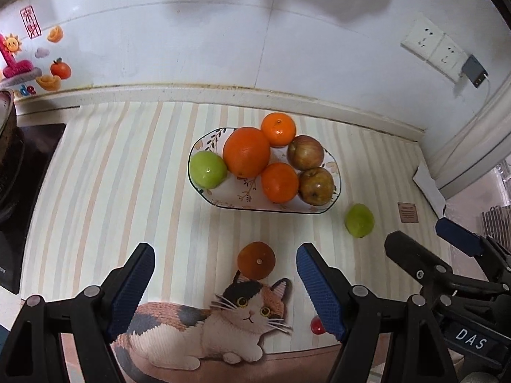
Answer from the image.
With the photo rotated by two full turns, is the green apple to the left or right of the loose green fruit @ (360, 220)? left
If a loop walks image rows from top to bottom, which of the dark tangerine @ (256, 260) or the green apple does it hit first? the green apple
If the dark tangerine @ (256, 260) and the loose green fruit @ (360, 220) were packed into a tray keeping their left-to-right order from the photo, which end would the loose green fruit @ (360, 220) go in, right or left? right
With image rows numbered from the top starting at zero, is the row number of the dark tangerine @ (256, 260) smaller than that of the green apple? no
